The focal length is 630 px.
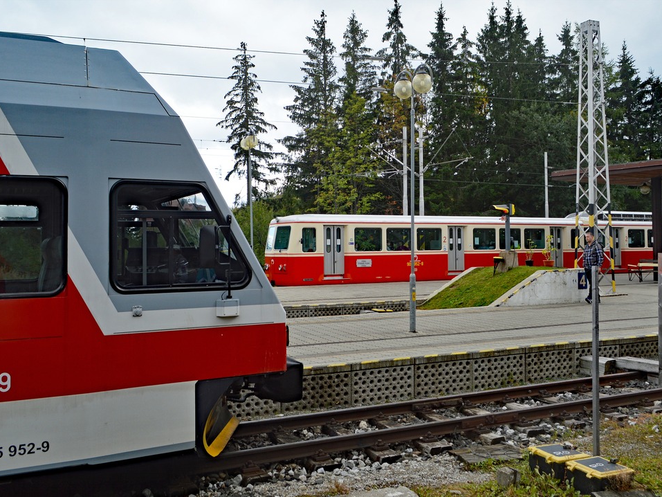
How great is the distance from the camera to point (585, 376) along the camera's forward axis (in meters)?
10.1

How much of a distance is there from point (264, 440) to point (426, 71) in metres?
8.76

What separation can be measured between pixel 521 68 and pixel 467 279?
45.0m

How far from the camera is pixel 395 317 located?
1477 cm

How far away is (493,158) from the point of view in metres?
53.8

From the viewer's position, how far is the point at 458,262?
27452mm

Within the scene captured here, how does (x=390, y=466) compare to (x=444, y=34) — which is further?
(x=444, y=34)

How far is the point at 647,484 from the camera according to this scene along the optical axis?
489cm

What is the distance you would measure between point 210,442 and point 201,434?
369 mm

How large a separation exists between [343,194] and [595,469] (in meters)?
43.8

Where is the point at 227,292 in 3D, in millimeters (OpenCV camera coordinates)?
(-832, 355, 5157)

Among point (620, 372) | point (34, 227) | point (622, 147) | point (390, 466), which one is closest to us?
point (34, 227)

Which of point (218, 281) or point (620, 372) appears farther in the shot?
point (620, 372)

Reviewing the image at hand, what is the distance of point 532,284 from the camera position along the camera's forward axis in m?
17.4

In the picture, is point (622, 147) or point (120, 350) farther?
point (622, 147)

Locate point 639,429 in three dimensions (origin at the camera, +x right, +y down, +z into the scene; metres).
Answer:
(3.45, 2.02, 6.99)

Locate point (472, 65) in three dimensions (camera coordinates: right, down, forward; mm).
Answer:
(12493, -16191, 55768)

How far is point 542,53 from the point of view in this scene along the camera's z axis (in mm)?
65911

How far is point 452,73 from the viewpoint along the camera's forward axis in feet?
180

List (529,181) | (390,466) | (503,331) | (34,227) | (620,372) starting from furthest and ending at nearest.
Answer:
(529,181)
(503,331)
(620,372)
(390,466)
(34,227)

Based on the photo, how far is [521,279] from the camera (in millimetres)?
17780

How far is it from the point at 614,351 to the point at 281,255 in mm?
15713

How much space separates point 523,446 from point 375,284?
19.1m
